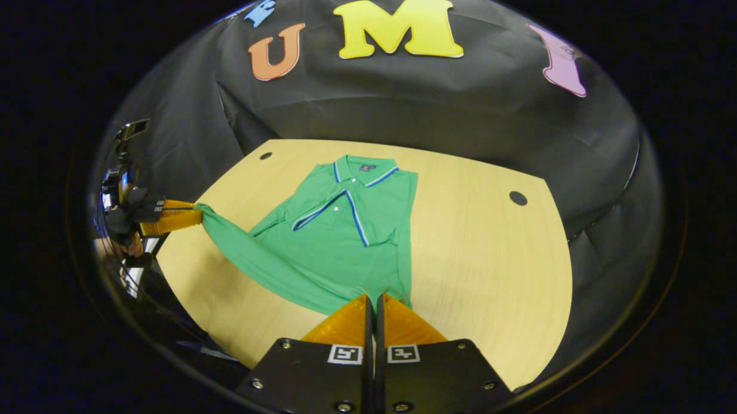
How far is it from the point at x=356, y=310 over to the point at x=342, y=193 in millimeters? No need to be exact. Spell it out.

Three hundred fifty millimetres

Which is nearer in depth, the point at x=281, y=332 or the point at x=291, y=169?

The point at x=281, y=332

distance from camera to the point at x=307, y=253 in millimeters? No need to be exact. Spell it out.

Three hundred thirty-two millimetres

